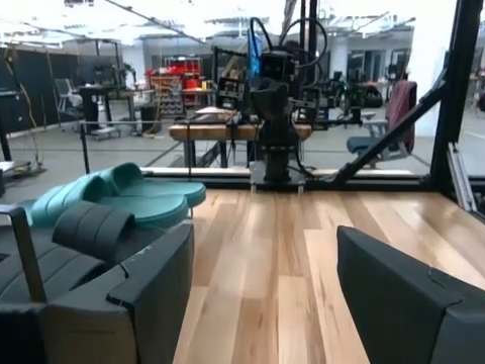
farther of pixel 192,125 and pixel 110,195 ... pixel 192,125
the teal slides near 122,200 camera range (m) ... 0.51
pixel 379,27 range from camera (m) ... 4.27
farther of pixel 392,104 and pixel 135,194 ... pixel 392,104
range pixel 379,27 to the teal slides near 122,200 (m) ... 4.71
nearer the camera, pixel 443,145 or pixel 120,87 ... pixel 443,145
